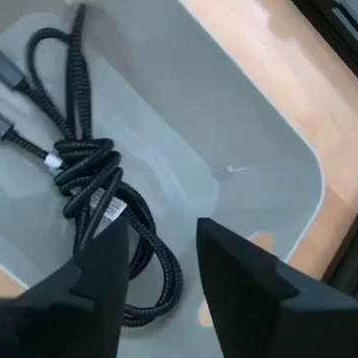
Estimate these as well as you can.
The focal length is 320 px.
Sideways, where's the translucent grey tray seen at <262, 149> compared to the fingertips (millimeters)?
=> right by 65 millimeters
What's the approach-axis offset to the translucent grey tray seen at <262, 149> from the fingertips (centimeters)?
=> 8.5 centimeters
